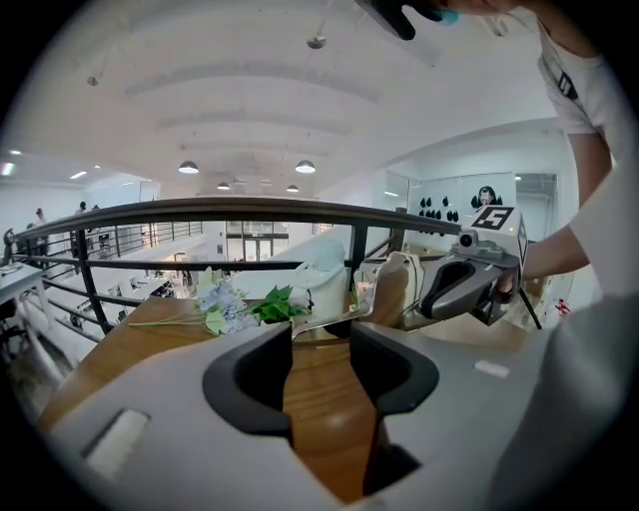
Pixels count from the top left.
<question>What's the distance from my viewpoint to pixel column 314, row 137? (Unit: cm)</question>
<answer>329 centimeters</answer>
<question>Looking at this photo, is pixel column 319, row 124 or pixel column 266, row 147 farther from where the picture was taken?</question>
<answer>pixel column 266, row 147</answer>
<question>Check if pixel column 454, row 179 is closer to camera than pixel column 365, row 242.</question>
<answer>no</answer>
<question>Estimate how far from the lens pixel column 277, row 268 is. (Unit: cm)</question>
<answer>53 centimeters</answer>
